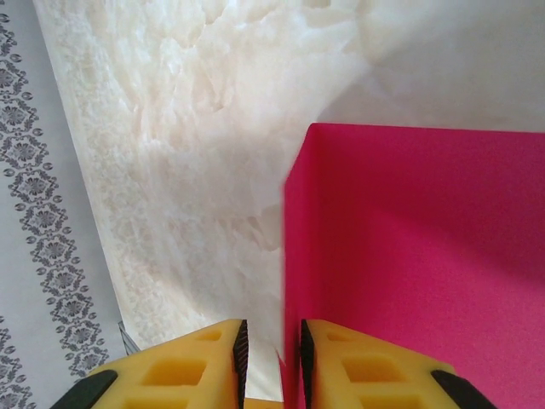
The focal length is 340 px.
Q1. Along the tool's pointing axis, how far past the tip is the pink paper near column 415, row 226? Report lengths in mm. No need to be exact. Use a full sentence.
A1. To be level with the pink paper, the gripper must still advance 29 millimeters.

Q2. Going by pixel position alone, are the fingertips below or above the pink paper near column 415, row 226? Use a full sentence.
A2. In the shot, the fingertips are below the pink paper near column 415, row 226.

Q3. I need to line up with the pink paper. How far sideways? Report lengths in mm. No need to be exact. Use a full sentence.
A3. The sideways correction needed to align the end effector with the pink paper is 47 millimeters to the right.

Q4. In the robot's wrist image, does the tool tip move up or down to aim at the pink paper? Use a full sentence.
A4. Going by the hand-eye camera, the hand must shift toward the pink paper up.

